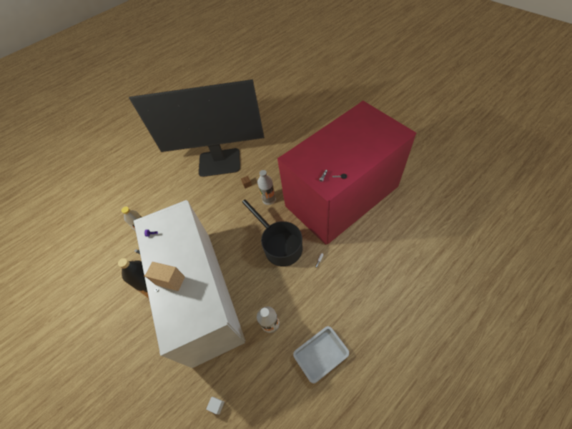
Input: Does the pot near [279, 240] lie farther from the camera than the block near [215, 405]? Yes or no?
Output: yes
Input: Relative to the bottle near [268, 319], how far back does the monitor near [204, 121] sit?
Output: 36 cm
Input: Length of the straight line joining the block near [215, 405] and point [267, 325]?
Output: 30 cm
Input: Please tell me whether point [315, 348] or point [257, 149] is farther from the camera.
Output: point [257, 149]
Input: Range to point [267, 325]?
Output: 111 cm
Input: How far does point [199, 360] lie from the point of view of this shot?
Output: 112 cm
